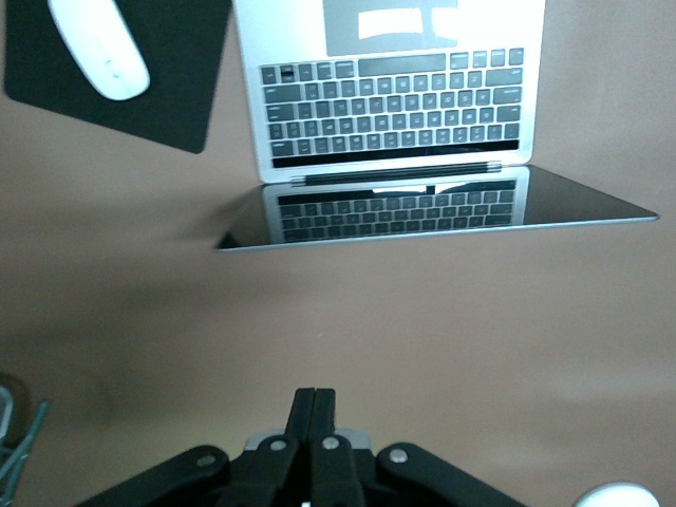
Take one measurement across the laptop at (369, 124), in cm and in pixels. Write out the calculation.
Real size ≈ 30.4 cm
Opposite edges: (251, 124), (533, 124)
Size in the image = 533 - 251 = 282 px
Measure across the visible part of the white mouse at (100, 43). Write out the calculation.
Real size ≈ 5.9 cm
Opposite edges: (73, 57), (128, 30)
Size in the image = √((128 - 73)² + (57 - 30)²) = 61 px
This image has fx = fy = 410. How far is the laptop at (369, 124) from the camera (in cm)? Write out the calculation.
Distance from the camera = focal length · real size / size in the image = 410 · 30.4 / 282 = 44.2 cm
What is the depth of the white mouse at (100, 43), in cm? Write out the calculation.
Distance from the camera = focal length · real size / size in the image = 410 · 5.9 / 61 = 39.7 cm
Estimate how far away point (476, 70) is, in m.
0.421
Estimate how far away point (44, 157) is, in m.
0.445
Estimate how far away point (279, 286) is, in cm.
50.6
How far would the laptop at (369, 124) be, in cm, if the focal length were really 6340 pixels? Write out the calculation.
Distance from the camera = focal length · real size / size in the image = 6340 · 30.4 / 282 = 683.5 cm
